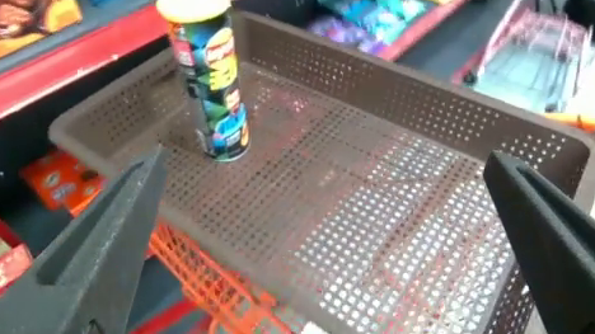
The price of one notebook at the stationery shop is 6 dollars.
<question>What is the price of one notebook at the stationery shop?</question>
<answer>One notebook costs 6 dollars.</answer>
<question>Please tell me the depth of point (x=314, y=42) as seen from the camera. Tell me briefly.</question>
<answer>It's about 0.611 m away.</answer>
<question>What depth would a depth sensor at the camera report for the spot at (x=404, y=200)? Tell me briefly.</question>
<answer>Estimated at 0.505 m.</answer>
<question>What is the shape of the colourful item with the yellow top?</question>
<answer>It is cylindrical.</answer>
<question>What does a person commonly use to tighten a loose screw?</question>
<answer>A person commonly uses a screwdriver to tighten a loose screw.</answer>
<question>camera to point (x=90, y=32) longer than camera to point (x=335, y=73)?</question>
<answer>No.</answer>
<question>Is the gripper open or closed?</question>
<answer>It is open.</answer>
<question>How distant is the spot at (x=404, y=200) from point (x=131, y=109)? Tell me briefly.</question>
<answer>Best guess: 0.382 m.</answer>
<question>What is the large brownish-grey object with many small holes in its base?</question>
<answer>It is a perforated plastic basket.</answer>
